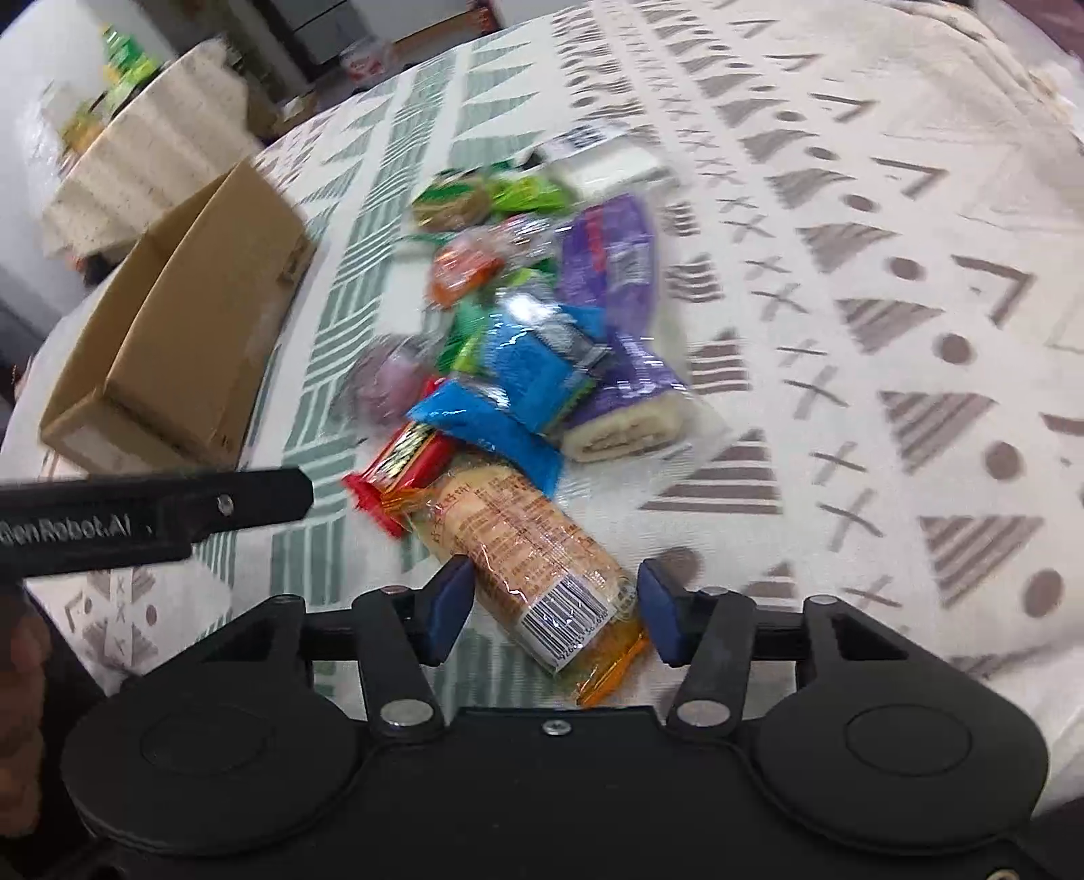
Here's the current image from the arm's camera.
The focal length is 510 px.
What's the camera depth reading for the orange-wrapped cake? ~14.0 cm
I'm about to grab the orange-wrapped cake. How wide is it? ~3.6 cm
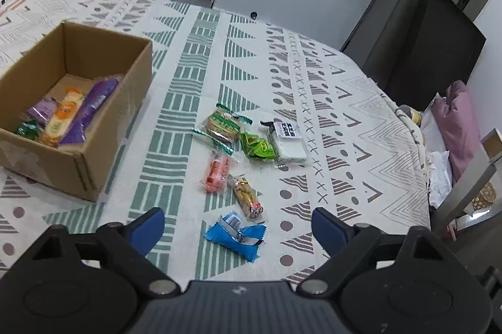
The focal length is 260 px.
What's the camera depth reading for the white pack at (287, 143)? ~37.2 cm
